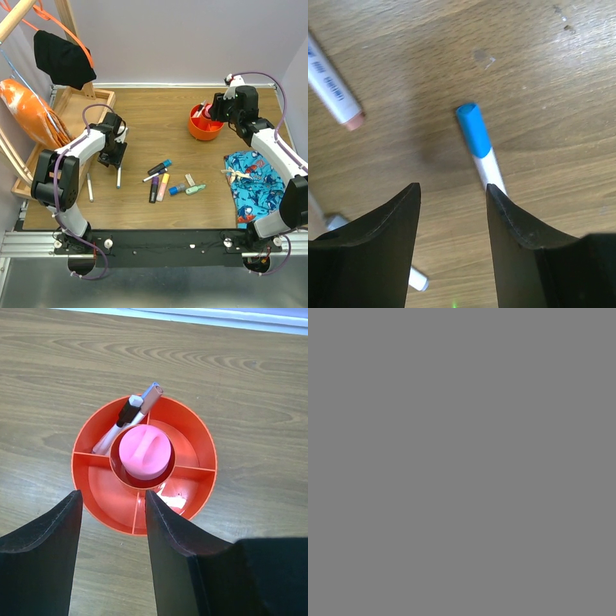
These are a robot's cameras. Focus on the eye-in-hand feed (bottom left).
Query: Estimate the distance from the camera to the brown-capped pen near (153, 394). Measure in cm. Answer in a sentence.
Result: From the look of it, the brown-capped pen near (153, 394) is 24.5 centimeters from the camera.
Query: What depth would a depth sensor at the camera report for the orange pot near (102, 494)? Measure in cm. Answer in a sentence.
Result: From where the picture was taken, the orange pot near (102, 494) is about 31.8 centimeters away.
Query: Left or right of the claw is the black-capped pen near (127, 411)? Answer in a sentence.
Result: For alignment with the black-capped pen near (127, 411), the direction of travel is right.
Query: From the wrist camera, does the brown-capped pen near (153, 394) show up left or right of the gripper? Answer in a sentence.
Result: To line up with the brown-capped pen near (153, 394), the gripper must shift right.
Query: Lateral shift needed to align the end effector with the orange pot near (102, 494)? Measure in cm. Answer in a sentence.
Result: The lateral move that lines the hand up with the orange pot near (102, 494) is 1.8 centimeters left.
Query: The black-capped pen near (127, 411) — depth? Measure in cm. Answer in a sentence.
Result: The depth at the black-capped pen near (127, 411) is 26.3 centimeters.
